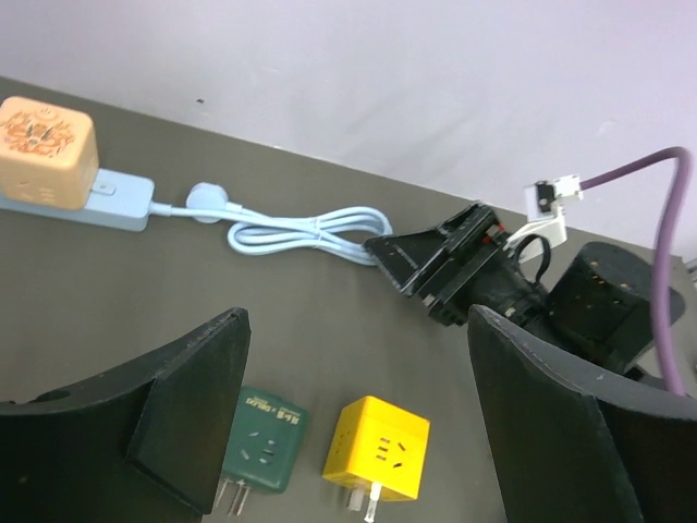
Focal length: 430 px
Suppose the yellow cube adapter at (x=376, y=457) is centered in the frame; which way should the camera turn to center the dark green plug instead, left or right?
Left.
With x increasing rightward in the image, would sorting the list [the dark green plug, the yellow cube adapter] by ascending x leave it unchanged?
Yes.
